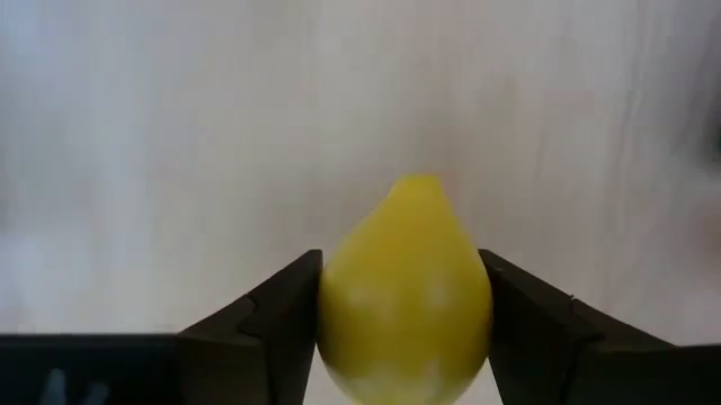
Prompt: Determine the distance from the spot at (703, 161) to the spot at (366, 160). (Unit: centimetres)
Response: 10.3 centimetres.

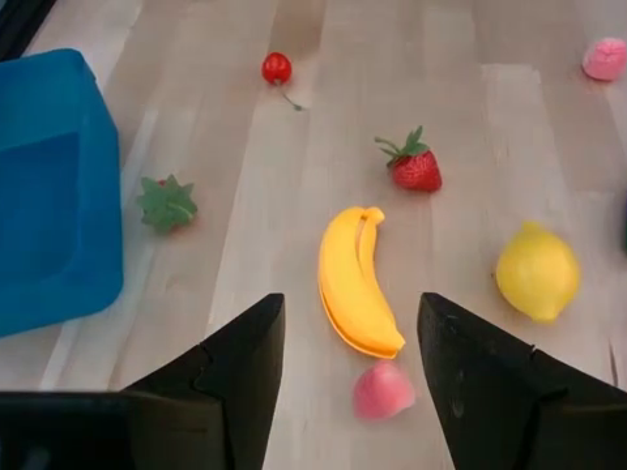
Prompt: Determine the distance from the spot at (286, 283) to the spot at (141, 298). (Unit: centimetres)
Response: 9.3 centimetres.

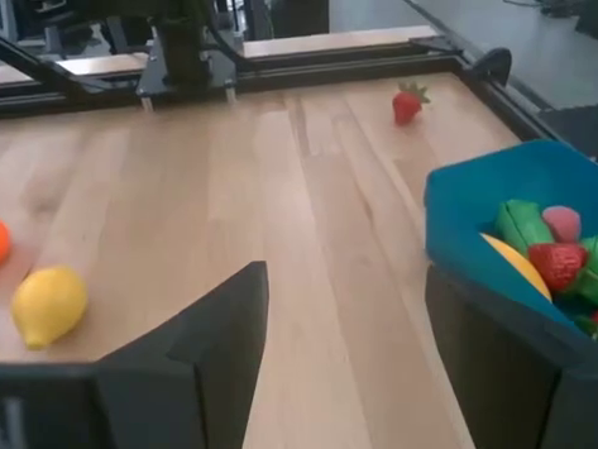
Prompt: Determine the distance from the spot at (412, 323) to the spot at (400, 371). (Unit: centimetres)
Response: 3.8 centimetres.

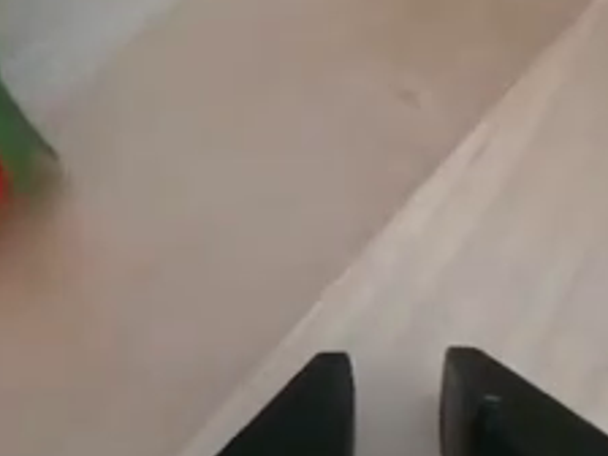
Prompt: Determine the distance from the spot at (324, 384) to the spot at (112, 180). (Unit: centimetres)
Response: 4.9 centimetres.

